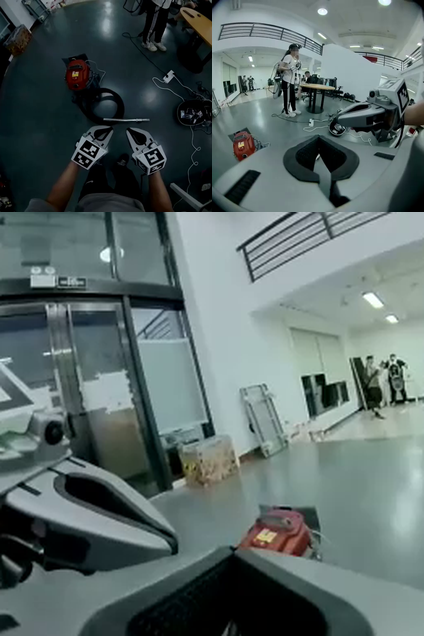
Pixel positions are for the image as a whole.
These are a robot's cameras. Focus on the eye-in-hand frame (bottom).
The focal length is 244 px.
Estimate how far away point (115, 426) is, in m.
2.654
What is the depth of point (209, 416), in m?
3.628
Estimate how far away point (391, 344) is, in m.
6.536
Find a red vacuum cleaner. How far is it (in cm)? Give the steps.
Location: (282, 533)
Edges: (251, 525), (311, 535)
Apparent size = √((311 − 251)² + (535 − 525)²) = 61 px
True size ≈ 21.8 cm
Distance from the camera = focal length × true size ÷ apparent size = 244 × 21.8 ÷ 61 = 87.2 cm
